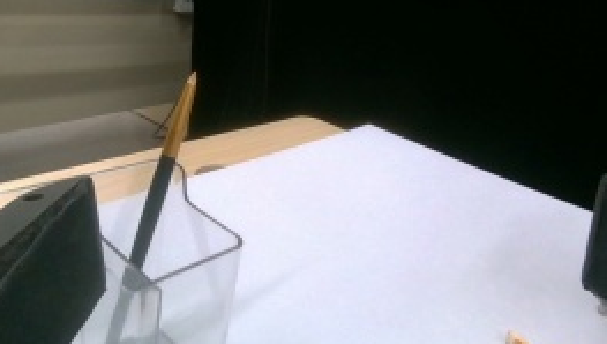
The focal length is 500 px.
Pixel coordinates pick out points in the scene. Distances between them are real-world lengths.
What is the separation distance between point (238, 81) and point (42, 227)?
59.53 inches

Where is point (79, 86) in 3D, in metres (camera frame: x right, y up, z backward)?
(-0.723, 0.276, -1.590)

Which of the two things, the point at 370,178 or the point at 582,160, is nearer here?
the point at 370,178

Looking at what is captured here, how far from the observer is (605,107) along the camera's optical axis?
1.069 meters

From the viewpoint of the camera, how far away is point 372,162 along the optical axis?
1.818ft

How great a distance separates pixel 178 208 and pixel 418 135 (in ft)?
3.970

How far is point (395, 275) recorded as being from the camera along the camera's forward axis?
36.3 centimetres

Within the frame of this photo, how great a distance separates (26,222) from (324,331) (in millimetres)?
249

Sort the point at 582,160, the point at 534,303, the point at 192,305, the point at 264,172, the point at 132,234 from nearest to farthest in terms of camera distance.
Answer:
1. the point at 192,305
2. the point at 132,234
3. the point at 534,303
4. the point at 264,172
5. the point at 582,160

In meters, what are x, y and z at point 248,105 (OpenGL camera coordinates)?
(-0.179, 0.215, -1.599)

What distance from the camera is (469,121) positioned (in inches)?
49.97

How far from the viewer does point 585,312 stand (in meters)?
0.363

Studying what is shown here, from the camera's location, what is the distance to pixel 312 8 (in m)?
1.511

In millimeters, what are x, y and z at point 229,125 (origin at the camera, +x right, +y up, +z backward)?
(-239, 150, -1607)

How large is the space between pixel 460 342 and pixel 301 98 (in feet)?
4.433

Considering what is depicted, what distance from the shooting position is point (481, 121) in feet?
4.105

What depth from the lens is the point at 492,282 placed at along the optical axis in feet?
1.238

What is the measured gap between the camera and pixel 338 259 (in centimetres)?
37.0

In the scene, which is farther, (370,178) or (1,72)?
(1,72)

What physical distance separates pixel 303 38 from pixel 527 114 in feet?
2.312

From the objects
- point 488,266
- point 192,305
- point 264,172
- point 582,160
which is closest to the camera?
point 192,305

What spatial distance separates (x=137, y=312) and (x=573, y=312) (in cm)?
31.6

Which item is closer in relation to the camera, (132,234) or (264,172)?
(132,234)
